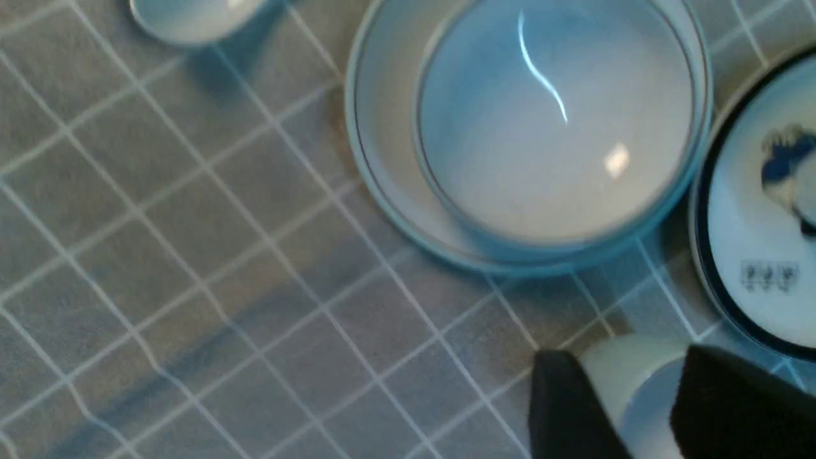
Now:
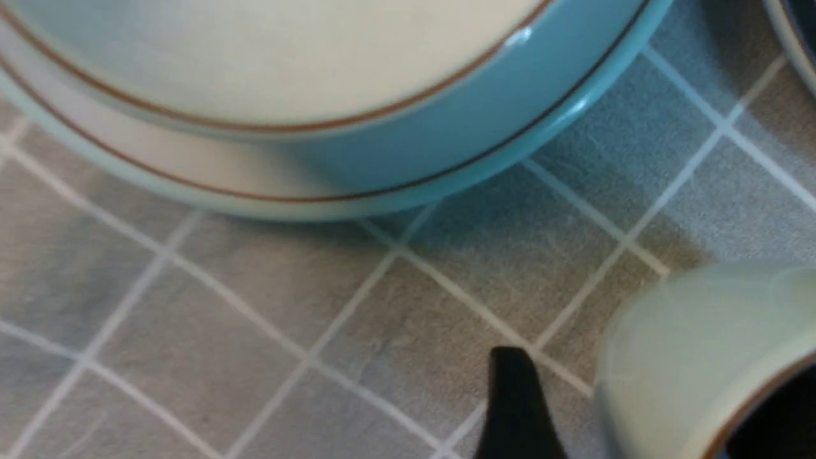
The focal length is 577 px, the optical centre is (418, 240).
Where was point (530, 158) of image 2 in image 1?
[569, 265]
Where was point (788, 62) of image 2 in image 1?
[687, 254]
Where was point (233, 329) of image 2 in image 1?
[405, 310]
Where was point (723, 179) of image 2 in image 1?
[649, 298]
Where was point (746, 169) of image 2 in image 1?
[659, 296]
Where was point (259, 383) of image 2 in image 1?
[407, 341]
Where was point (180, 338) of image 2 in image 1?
[376, 308]
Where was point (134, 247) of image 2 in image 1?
[371, 256]
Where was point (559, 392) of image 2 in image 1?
hidden
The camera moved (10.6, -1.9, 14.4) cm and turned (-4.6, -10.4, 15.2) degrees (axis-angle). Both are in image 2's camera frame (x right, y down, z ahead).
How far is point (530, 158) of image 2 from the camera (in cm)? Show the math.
In image 1: (569, 265)
Lens distortion: small
With the camera's turn undone = (569, 265) rotated by (4.6, 10.4, -15.2) degrees = (682, 161)
Disparity in x = 682 − 530 = 152 px
Pixels from centre = 682 − 418 = 264 px
Depth = (focal length × move right − pixels from centre × move ahead) ÷ disparity = (577 × 10.6 − 264 × 14.4) ÷ 152 = (6116.2 − 3801.6) ÷ 152 = 2314.6 ÷ 152 = 15.2 cm
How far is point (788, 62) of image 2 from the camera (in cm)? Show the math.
In image 1: (687, 254)
Lens distortion: small
With the camera's turn undone = (687, 254) rotated by (4.6, 10.4, -15.2) degrees = (816, 113)
Disparity in y = 113 − 62 = 51 px
Pixels from centre = 113 − 240 = -127 px
Depth = (focal length × move down − pixels from centre × move ahead) ÷ disparity = (577 × (-1.9) − (-127) × 14.4) ÷ 51 = (-1096.3 − (-1828.8)) ÷ 51 = 732.5 ÷ 51 = 14.4 cm
